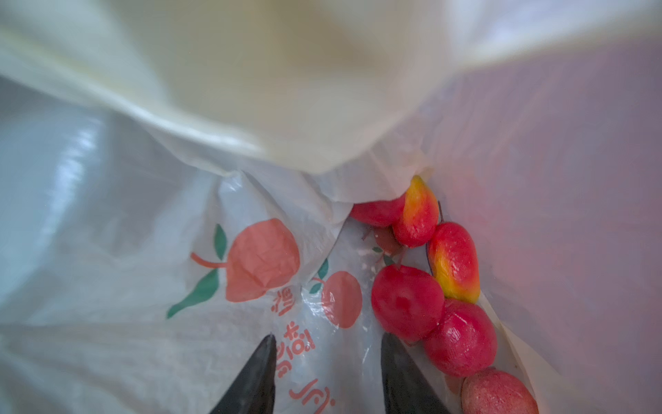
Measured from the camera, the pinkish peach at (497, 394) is 19.7 centimeters away.
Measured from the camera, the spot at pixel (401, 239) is 23.8 centimeters away.
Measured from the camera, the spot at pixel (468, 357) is 18.6 centimeters away.
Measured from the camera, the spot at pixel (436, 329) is 19.8 centimeters away.
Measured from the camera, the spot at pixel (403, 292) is 19.4 centimeters away.
